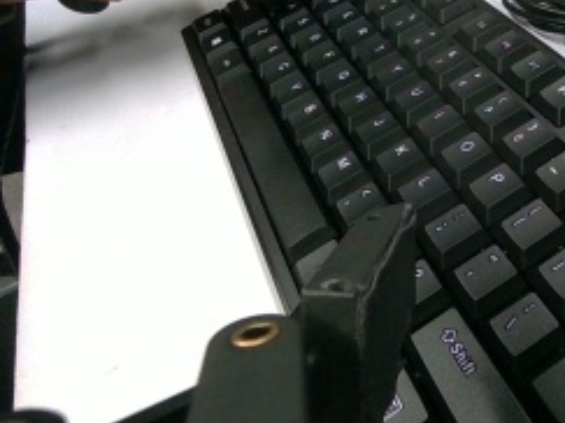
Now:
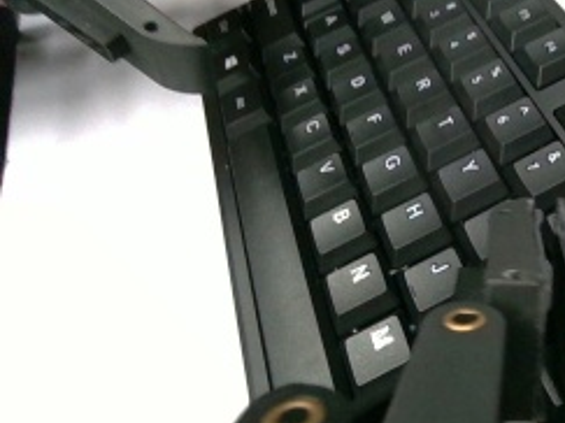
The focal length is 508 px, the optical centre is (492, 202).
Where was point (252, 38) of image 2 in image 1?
[229, 27]
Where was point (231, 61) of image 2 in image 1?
[216, 40]
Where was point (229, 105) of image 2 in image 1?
[217, 65]
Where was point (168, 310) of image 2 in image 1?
[178, 205]
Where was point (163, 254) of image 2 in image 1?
[171, 174]
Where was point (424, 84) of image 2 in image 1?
[363, 32]
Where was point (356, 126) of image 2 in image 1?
[316, 61]
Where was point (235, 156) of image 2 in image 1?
[226, 94]
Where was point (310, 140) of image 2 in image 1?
[282, 74]
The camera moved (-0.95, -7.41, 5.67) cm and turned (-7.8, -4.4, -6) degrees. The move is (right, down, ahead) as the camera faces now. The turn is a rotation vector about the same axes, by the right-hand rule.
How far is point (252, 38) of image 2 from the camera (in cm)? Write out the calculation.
In image 1: (229, 27)
Lens distortion: small
With the camera's turn undone = (229, 27) rotated by (7.8, 4.4, 6) degrees = (286, -73)
Disparity in y = -73 - 38 = -111 px
Pixels from centre = -73 - 202 = -275 px
Depth = (focal length * move down - pixels from centre * move ahead) / disparity = (508 * (-7.41) - (-275) * 5.67) / (-111) = (-3764.28 - (-1559.25)) / (-111) = -2205.03 / (-111) = 19.9 cm
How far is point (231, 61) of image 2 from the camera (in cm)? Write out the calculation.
In image 1: (216, 40)
Lens distortion: small
With the camera's turn undone = (216, 40) rotated by (7.8, 4.4, 6) degrees = (273, -59)
Disparity in y = -59 - 61 = -120 px
Pixels from centre = -59 - 202 = -261 px
Depth = (focal length * move down - pixels from centre * move ahead) / disparity = (508 * (-7.41) - (-261) * 5.67) / (-120) = (-3764.28 - (-1479.87)) / (-120) = -2284.41 / (-120) = 19.0 cm
